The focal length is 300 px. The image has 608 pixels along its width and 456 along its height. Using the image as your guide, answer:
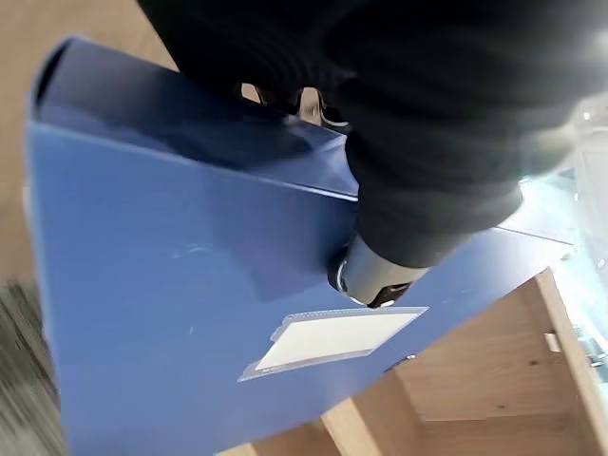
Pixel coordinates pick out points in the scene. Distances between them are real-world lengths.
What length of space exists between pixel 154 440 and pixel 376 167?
0.252m

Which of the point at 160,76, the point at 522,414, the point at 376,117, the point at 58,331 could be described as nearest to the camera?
the point at 376,117

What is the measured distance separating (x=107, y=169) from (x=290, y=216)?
0.158ft

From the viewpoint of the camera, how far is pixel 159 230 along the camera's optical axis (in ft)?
0.284

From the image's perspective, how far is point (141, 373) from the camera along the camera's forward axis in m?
0.142

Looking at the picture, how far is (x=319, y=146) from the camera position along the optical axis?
108 millimetres

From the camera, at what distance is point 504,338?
1.638 feet

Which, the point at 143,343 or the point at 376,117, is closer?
the point at 376,117

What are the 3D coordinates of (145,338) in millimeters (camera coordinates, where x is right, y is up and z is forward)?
(-68, -39, 123)

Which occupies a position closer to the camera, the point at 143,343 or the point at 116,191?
the point at 116,191

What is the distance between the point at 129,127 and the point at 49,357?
2.438 feet

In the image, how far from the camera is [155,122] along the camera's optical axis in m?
0.074

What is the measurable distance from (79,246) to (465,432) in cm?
78.4

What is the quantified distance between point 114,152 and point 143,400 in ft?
0.496

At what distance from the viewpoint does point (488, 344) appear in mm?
530

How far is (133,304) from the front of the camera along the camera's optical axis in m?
0.107

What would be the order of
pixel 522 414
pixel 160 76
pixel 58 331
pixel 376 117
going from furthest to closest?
pixel 522 414 → pixel 58 331 → pixel 160 76 → pixel 376 117

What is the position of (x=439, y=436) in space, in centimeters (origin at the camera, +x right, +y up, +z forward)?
(28.3, -42.4, 66.4)

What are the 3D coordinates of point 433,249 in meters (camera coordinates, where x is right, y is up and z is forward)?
(0.031, -0.001, 0.076)

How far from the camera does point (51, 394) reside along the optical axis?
57.0 centimetres

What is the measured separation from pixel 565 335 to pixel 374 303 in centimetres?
35.6

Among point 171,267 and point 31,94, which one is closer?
point 31,94

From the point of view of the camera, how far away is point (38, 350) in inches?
22.75
